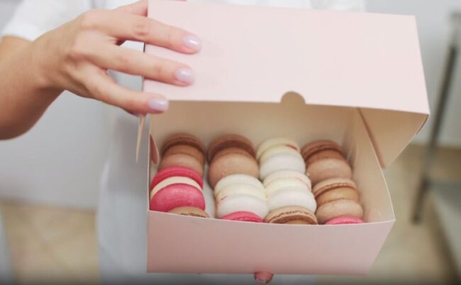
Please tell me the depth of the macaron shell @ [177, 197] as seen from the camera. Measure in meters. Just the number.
0.727
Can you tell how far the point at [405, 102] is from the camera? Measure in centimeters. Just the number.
66.6
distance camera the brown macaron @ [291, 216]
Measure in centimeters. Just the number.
72.8
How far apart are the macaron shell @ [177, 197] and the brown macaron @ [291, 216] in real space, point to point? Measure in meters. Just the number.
0.096
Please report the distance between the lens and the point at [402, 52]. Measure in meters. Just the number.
0.695
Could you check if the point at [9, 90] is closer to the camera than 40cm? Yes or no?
no
